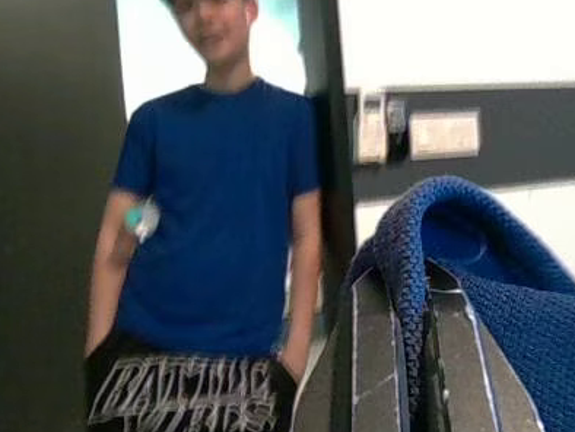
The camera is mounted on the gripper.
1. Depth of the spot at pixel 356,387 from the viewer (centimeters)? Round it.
8
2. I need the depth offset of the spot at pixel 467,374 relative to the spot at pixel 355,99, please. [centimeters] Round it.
-115
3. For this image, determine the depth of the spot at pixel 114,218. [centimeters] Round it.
119
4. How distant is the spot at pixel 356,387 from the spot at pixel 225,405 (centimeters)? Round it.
109
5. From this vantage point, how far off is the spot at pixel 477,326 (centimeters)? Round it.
8
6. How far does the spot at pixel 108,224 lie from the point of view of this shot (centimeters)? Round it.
120
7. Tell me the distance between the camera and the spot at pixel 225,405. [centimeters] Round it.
111
